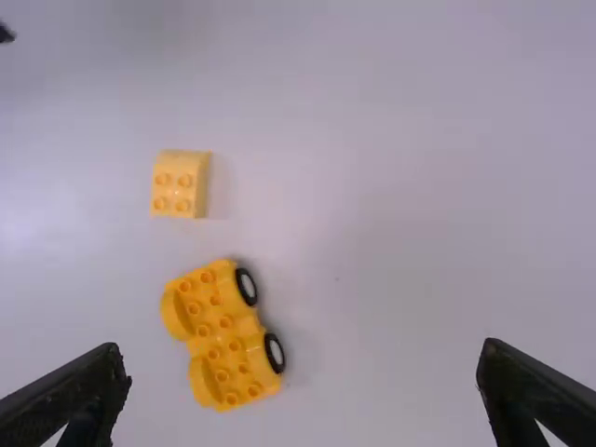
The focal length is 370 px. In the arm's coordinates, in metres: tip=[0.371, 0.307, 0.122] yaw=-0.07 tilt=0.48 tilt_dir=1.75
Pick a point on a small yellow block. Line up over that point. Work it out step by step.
Small yellow block: at (181, 171)
Where the gripper would land: (331, 281)
Gap right in the picture ~ -0.097 m
Gap up in the picture ~ 0.074 m
Picture right, in the arm's axes = (cos(yaw), sin(yaw)) = (cos(-0.07), sin(-0.07)) = (0.998, -0.070)
Picture up, in the arm's axes = (-sin(yaw), cos(yaw)) = (0.070, 0.998)
Move = gap right * picture right + gap up * picture up = -0.097 * (0.998, -0.070) + 0.074 * (0.070, 0.998) = (-0.092, 0.081) m
Target = tip + move = (0.371, 0.307) + (-0.092, 0.081) = (0.279, 0.388) m
Length of the move = sqrt((-0.092)**2 + 0.081**2) = 0.123 m
Already lined up (within 0.02 m)? 0.123 >= 0.02, so no
